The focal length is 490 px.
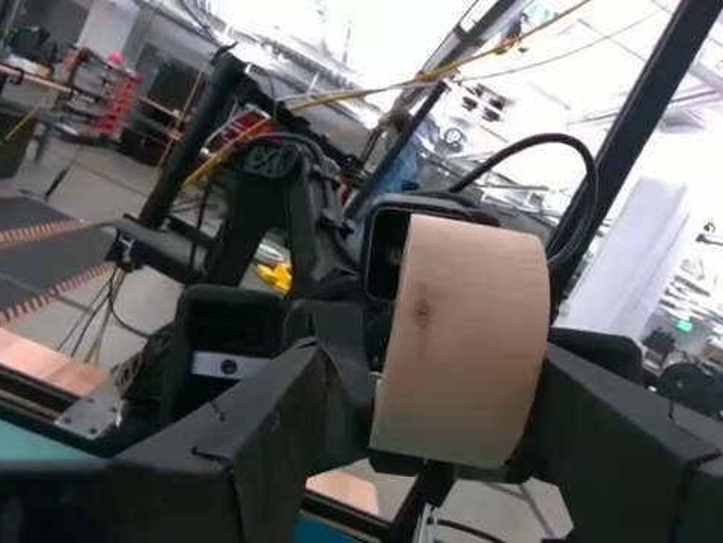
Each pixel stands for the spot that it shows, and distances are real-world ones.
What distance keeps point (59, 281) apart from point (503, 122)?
347.4cm

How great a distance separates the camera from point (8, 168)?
3574 millimetres

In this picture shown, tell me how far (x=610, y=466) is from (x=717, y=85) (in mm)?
3519

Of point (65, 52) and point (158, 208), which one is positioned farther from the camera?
point (65, 52)

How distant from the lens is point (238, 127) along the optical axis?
3.399ft

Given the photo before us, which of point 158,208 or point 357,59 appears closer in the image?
point 158,208

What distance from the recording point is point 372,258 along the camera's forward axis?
0.207 m

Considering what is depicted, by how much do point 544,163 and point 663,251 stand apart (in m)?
1.055

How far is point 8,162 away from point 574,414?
437.7cm

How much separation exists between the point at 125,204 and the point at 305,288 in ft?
15.220

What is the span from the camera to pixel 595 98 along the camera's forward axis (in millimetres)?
3757

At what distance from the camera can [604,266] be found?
10.466 ft

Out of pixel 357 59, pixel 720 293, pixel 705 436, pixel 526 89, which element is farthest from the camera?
pixel 357 59

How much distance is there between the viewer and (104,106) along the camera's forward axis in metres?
4.954

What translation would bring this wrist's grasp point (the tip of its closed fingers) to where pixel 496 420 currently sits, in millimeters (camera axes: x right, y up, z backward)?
(11, -8, 18)

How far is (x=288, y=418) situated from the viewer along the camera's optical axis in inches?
3.15

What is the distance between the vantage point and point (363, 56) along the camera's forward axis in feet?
14.553

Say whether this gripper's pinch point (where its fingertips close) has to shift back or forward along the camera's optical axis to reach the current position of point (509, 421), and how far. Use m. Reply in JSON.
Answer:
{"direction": "back", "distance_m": 0.018}

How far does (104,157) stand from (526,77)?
4.269 m

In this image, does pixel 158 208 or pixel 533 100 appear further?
pixel 533 100

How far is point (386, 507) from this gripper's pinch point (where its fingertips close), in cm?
69.4

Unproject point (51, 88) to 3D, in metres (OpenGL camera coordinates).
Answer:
(-2.436, 1.443, -3.924)

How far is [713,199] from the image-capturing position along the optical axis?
332.0 cm

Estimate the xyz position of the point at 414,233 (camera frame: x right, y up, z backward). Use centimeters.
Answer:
(1.1, 0.8, -9.9)

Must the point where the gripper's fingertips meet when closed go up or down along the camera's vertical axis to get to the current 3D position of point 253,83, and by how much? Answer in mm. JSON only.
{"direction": "up", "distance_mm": 398}

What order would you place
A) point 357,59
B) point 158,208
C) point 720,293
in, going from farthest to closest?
point 357,59 > point 720,293 > point 158,208

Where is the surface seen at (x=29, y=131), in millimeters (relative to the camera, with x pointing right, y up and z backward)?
(-2420, 1017, -3637)
